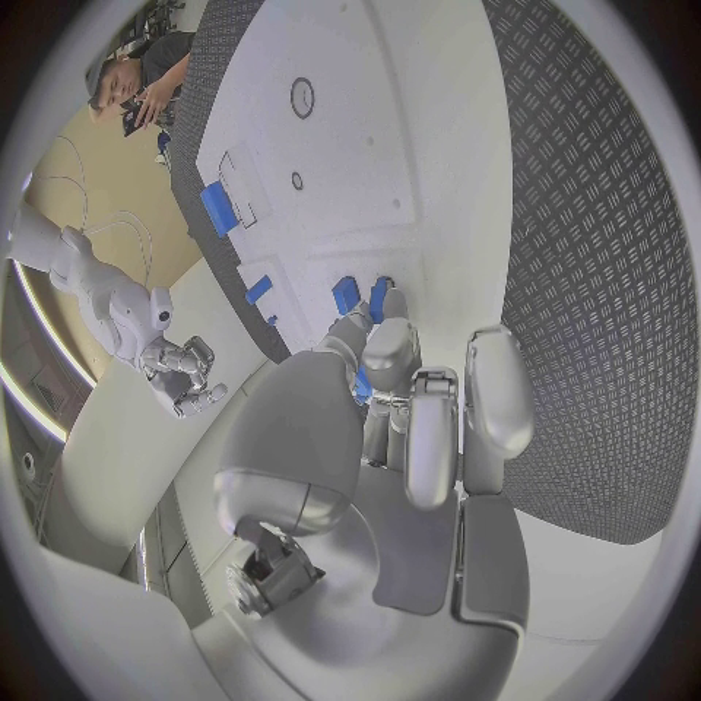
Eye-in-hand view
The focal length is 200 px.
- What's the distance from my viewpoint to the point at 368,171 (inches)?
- 3.7 inches
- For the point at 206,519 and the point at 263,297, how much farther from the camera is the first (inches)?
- 22.2 inches
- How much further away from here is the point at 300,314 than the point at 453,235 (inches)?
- 6.3 inches
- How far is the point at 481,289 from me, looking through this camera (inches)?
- 4.0 inches
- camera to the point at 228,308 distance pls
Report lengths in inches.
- 48.7 inches
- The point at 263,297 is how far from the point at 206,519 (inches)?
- 50.5 inches
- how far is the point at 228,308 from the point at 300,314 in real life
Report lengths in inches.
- 51.0 inches
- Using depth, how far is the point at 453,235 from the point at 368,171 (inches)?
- 2.2 inches
